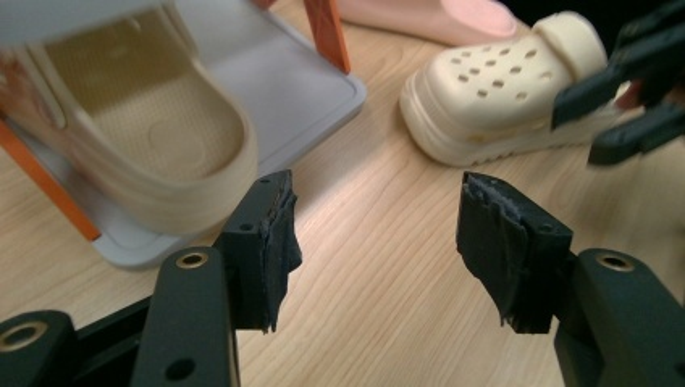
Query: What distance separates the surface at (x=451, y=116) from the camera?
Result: 27.2 centimetres
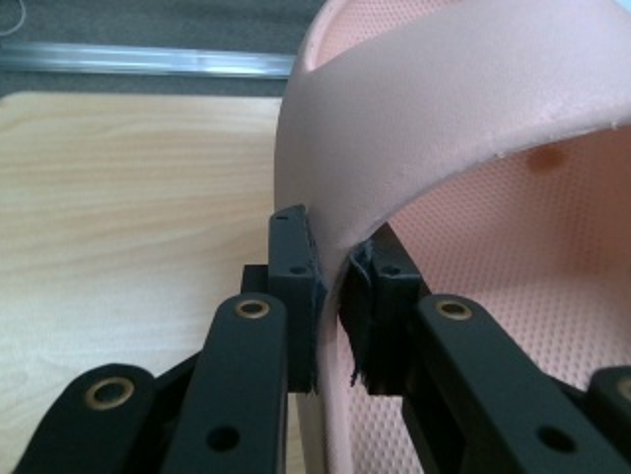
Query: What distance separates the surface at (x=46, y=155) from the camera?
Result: 27.0 centimetres
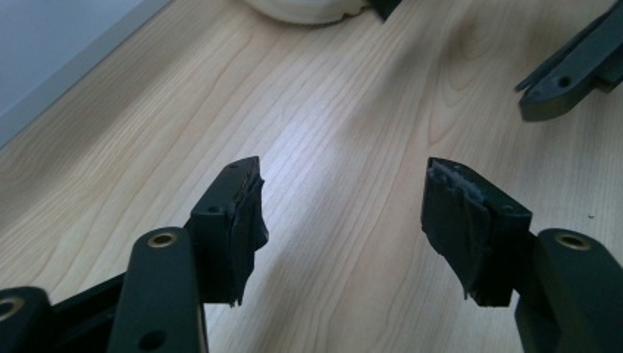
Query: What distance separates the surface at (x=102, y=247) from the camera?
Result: 14.1 centimetres
